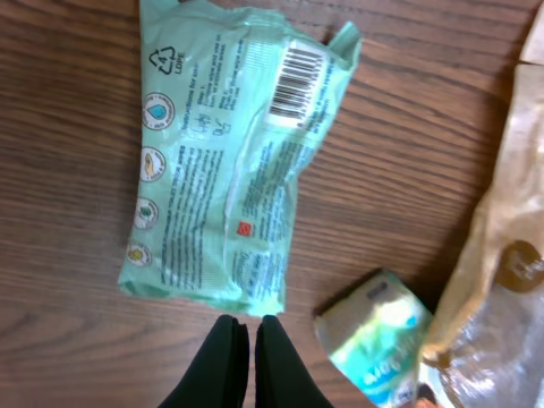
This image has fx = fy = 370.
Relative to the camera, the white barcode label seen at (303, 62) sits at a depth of 13 cm.
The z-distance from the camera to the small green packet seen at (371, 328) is 18 cm.
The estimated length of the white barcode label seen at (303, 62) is 3 cm.
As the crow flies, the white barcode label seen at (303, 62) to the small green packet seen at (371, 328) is 13 cm.
